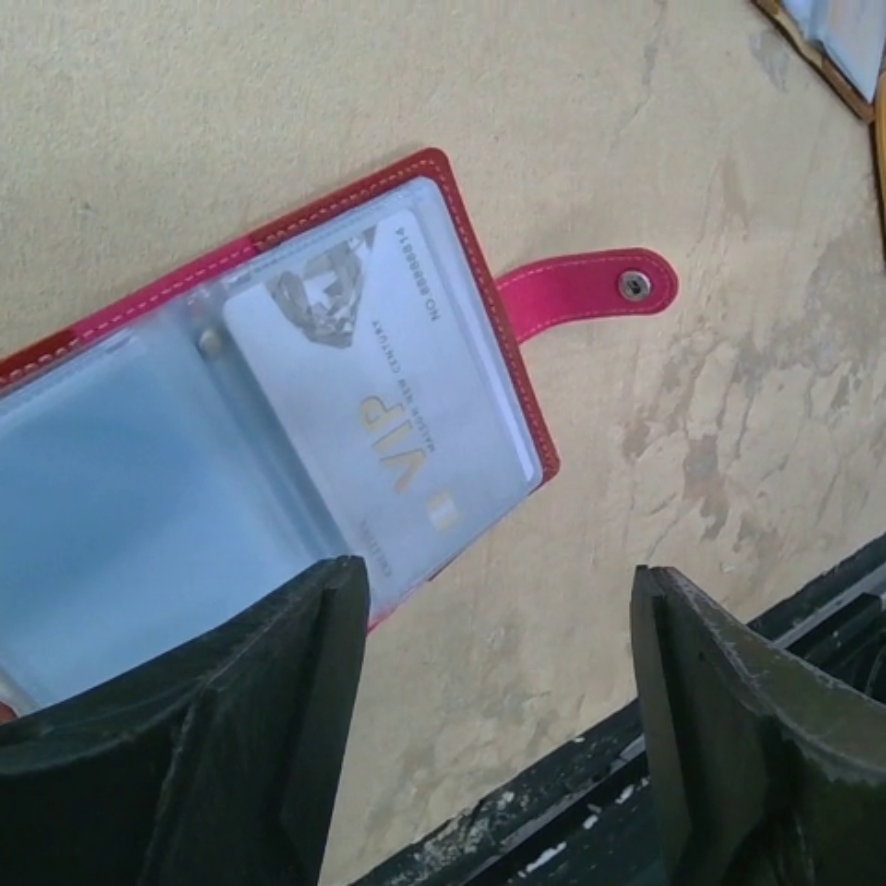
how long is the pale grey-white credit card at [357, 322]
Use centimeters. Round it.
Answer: 9 centimetres
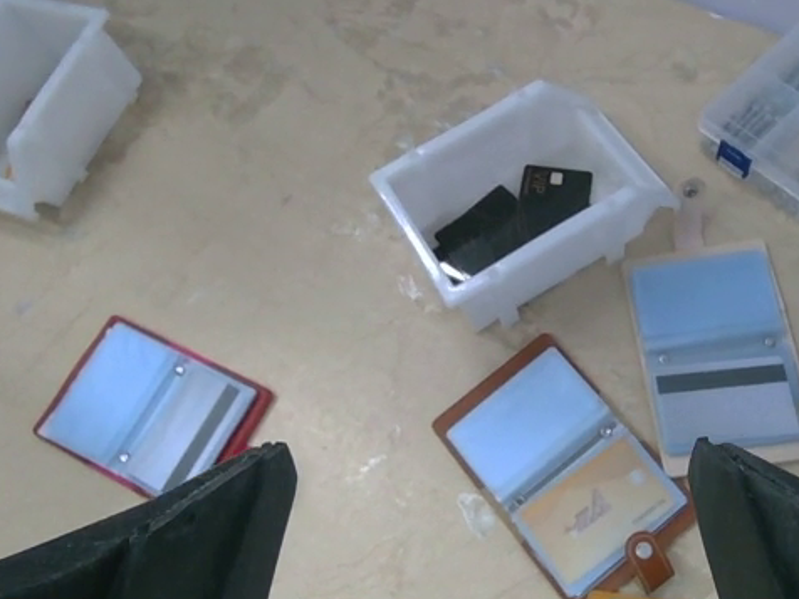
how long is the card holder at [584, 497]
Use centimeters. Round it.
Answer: 17 centimetres
